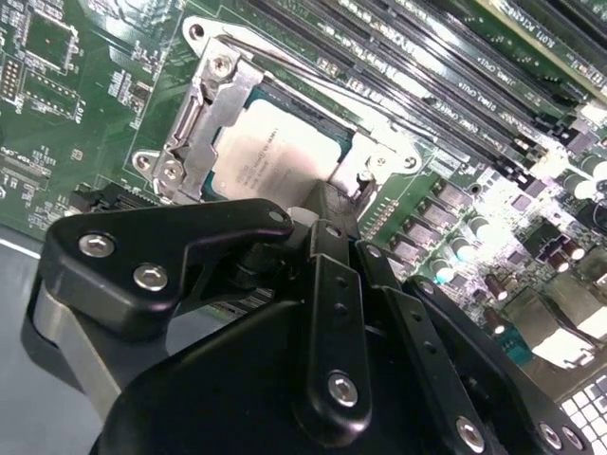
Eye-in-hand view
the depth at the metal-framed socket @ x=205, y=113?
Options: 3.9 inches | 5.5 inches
5.5 inches
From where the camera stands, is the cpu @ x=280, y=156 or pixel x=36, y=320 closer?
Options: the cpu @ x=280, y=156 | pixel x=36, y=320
pixel x=36, y=320
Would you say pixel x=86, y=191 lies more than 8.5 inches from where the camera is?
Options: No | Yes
No
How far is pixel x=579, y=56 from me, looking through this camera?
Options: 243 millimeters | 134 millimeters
134 millimeters
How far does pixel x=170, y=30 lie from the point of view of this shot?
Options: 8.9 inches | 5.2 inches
5.2 inches
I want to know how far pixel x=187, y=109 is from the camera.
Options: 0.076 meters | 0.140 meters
0.140 meters
